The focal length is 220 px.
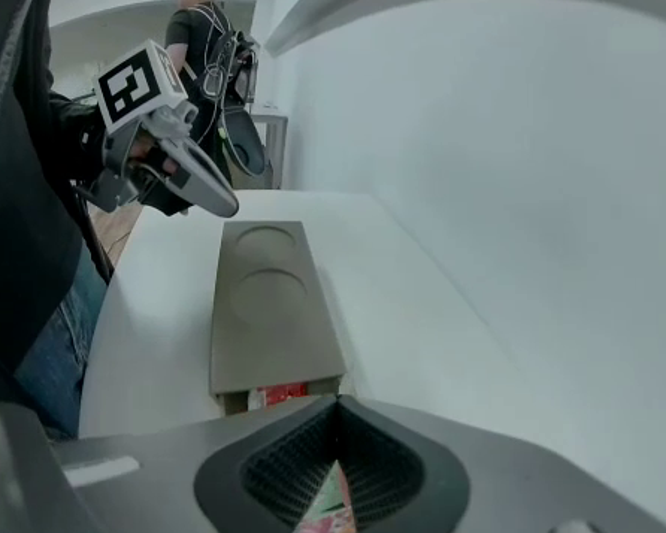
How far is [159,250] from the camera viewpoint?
0.341 metres

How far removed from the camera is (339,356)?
197 millimetres

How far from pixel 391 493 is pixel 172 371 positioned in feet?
0.871

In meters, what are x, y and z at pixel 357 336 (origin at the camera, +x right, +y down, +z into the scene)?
(0.033, 0.096, 0.297)

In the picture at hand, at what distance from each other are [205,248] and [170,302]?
0.122 m

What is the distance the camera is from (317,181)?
1.158 meters

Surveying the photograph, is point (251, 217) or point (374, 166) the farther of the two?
point (374, 166)

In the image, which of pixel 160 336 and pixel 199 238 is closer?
pixel 160 336

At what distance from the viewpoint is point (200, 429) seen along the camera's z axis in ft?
0.190

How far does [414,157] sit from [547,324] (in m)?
0.453

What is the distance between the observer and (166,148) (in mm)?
173

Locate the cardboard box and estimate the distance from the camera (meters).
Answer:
(266, 303), 0.226 meters

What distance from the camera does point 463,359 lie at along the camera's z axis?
0.975ft

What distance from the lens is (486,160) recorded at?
33.9 cm

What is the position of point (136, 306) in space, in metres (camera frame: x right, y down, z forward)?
(-0.275, 0.051, 0.256)

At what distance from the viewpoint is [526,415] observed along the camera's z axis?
23.3 centimetres

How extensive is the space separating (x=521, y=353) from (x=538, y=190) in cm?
26.5

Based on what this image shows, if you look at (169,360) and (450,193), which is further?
(450,193)
